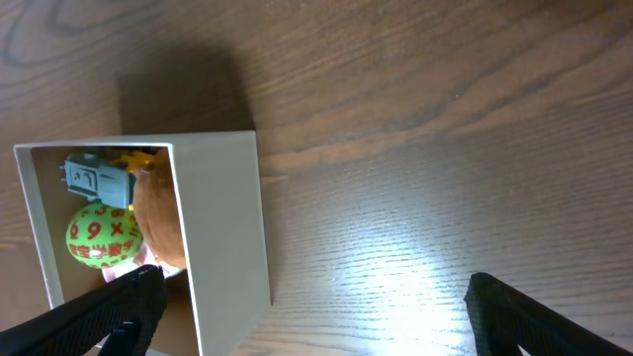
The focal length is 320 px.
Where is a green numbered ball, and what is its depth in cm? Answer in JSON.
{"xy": [104, 237], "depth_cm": 29.0}
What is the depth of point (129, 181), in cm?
28.7
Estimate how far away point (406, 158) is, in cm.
25.3
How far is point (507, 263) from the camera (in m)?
0.241
